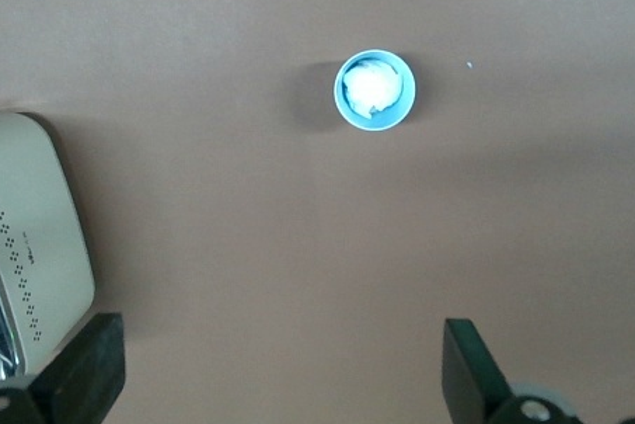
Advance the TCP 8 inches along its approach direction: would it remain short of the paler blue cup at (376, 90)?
Yes.

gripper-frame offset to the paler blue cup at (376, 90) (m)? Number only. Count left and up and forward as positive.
[-0.069, 0.080, 0.400]

